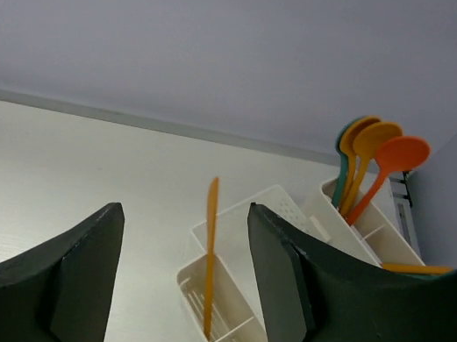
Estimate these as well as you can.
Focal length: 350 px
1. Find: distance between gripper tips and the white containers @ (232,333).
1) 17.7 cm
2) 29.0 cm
1
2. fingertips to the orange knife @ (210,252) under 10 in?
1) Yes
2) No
1
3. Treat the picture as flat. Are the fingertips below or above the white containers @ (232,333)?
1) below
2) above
2
